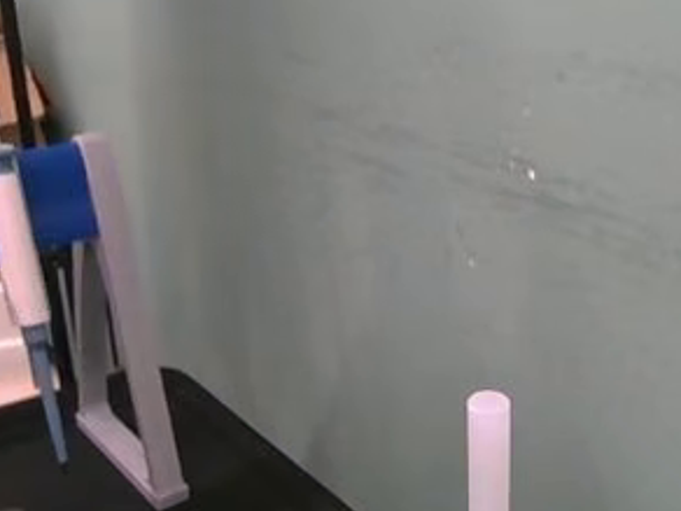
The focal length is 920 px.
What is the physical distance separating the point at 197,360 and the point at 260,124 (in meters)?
0.547

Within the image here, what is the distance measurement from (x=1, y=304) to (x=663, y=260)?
137.6 centimetres

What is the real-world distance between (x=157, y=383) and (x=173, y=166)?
0.866 m

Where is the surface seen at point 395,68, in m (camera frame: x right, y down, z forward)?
(0.060, -0.200, 0.981)

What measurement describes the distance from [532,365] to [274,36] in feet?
1.786

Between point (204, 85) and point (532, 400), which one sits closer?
point (532, 400)

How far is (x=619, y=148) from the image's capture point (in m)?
0.750

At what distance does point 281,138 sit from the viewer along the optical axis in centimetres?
121.6

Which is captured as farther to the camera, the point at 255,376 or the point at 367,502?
the point at 255,376

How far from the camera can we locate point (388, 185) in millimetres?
1036

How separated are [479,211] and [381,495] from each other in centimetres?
47.5

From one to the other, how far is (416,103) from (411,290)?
0.217 metres

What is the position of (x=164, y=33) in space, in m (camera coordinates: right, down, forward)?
(-0.268, -0.342, 1.441)

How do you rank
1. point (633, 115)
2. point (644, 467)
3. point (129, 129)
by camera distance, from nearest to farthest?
1. point (633, 115)
2. point (644, 467)
3. point (129, 129)

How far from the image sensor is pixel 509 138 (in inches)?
33.78

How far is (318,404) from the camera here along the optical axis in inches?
51.13

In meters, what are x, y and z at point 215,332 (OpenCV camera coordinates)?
(-0.202, 0.126, 1.540)

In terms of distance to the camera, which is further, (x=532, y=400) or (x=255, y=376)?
(x=255, y=376)

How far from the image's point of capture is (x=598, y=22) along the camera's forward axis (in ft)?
2.430

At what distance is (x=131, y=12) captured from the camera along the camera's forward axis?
1.528m

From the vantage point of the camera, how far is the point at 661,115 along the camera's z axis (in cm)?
70.9

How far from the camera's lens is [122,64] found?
1.606m

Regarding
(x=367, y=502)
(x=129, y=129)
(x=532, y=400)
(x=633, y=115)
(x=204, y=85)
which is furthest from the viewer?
(x=129, y=129)
